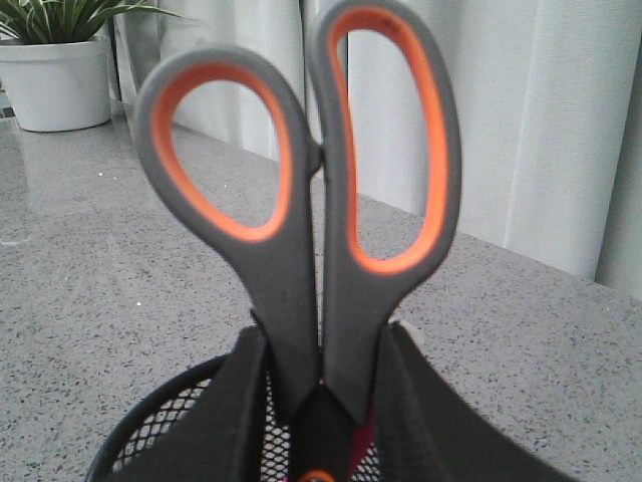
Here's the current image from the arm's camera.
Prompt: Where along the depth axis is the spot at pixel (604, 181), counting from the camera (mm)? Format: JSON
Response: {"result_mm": 367}

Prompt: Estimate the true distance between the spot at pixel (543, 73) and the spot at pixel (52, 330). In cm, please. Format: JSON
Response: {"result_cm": 37.8}

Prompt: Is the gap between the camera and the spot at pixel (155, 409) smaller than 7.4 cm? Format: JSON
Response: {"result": false}

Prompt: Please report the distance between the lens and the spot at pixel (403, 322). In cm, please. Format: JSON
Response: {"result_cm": 32.8}

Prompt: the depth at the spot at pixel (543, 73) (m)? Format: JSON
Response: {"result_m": 0.357}

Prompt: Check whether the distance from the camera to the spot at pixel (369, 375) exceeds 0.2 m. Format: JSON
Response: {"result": false}

